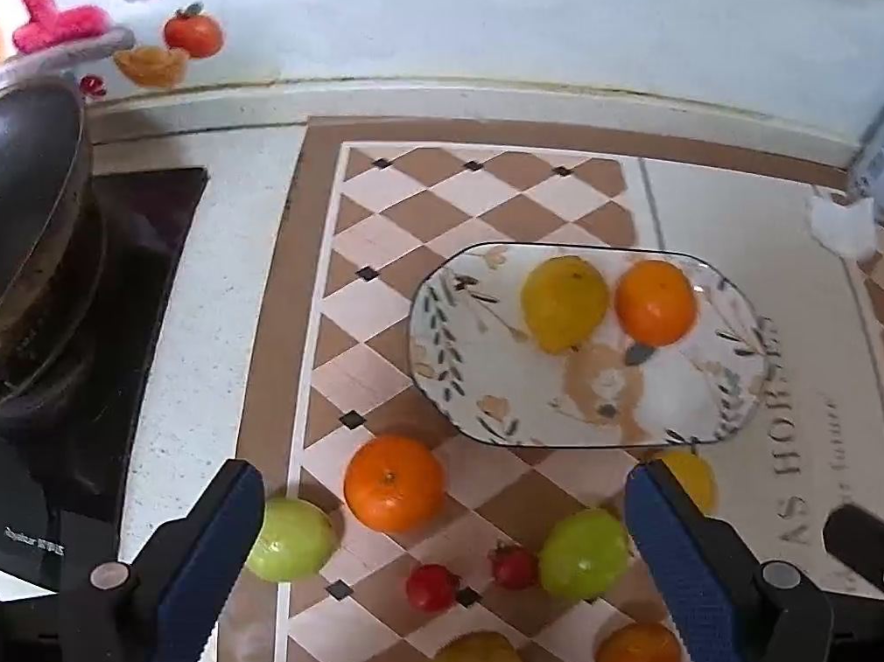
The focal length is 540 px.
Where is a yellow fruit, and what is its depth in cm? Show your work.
Pixel: (562, 303)
Edges: (530, 335), (596, 268)
Size in the image = √((596 - 530)² + (335 - 268)²) = 94 px
Actual size ≈ 6.5 cm
Depth = focal length × actual size / size in the image = 540 × 6.5 / 94 = 37.3 cm
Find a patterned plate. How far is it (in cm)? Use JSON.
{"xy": [481, 389], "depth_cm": 37.2}
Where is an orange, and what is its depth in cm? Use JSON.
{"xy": [654, 302], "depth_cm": 35.6}
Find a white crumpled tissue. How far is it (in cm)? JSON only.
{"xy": [845, 227], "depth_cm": 44.6}
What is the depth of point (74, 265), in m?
0.328
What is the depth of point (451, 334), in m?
0.389
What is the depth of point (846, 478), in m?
0.343
